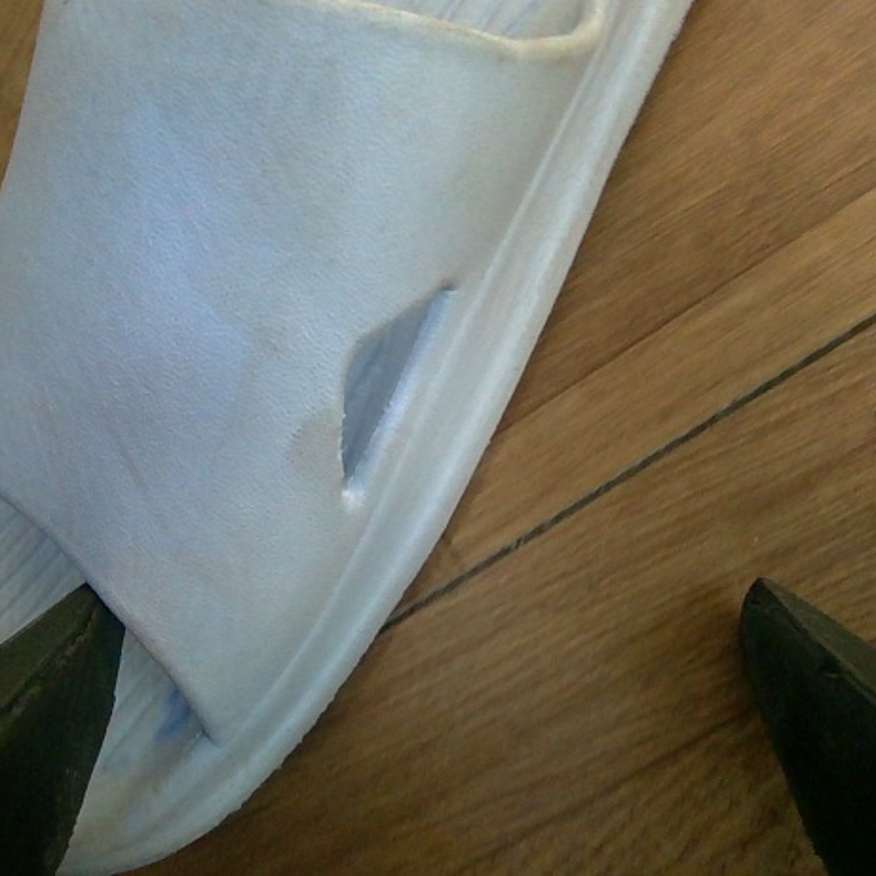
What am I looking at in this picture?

A close-up of a scuffed, pale bluish-white slide sandal on a brown wood-look floor, with two dark gripper fingers at the lower left and right edges.

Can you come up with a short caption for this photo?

Worn pale slide sandal on wood flooring

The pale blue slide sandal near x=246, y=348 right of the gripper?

no

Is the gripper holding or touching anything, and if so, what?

One finger is at the slide sandal's opening

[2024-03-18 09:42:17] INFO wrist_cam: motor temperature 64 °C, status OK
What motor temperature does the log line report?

64 °C

